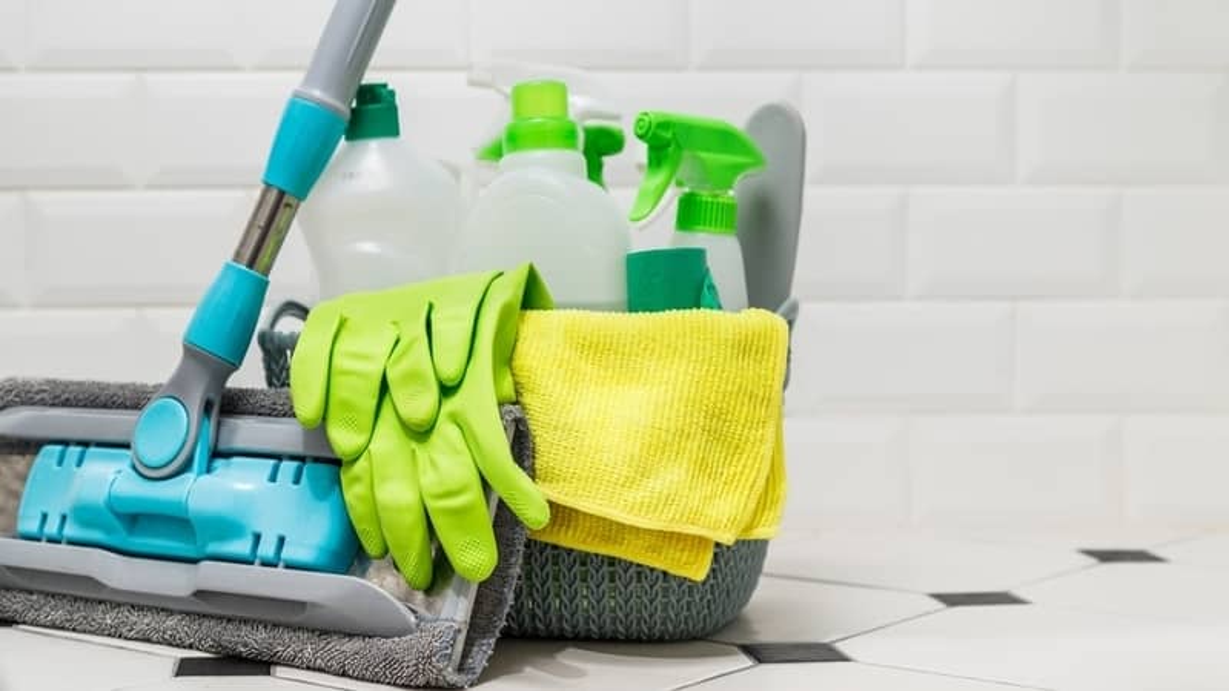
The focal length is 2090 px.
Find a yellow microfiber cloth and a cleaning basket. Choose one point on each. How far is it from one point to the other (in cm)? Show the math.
Yellow microfiber cloth: pixel (656, 430), depth: about 125.5 cm
Cleaning basket: pixel (584, 575), depth: about 130.1 cm
Difference across the image: about 10.2 cm
Depth difference = 130.1 - 125.5 = 4.6 cm
Straight-line distance = sqrt(difference across the image^2 + depth difference^2) = sqrt(10.2^2 + 4.6^2) = 11.2 cm
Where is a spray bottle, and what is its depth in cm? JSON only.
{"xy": [701, 189], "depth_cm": 142.3}
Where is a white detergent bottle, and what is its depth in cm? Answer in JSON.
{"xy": [549, 209], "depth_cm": 132.5}
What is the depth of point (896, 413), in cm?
183.0
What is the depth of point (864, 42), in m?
1.825
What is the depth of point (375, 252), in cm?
138.6
